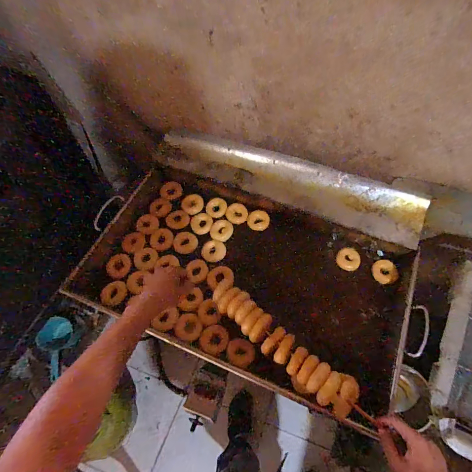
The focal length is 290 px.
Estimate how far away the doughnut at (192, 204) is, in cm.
95.0
